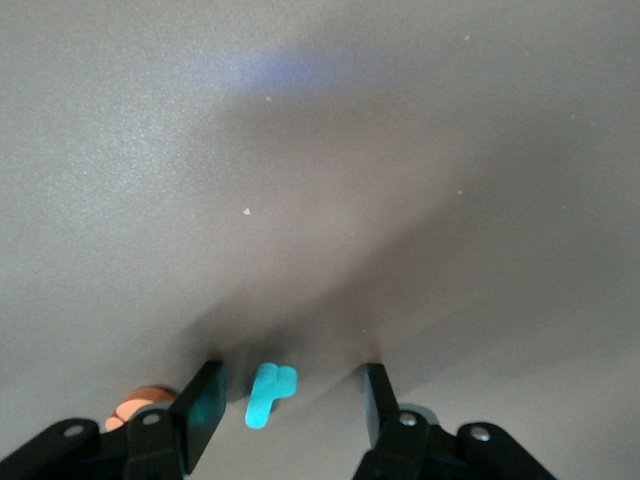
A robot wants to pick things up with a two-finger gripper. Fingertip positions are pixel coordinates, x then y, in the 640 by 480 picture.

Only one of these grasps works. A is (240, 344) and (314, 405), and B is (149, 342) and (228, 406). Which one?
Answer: A

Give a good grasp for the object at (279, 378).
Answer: [[227, 364], [302, 413]]

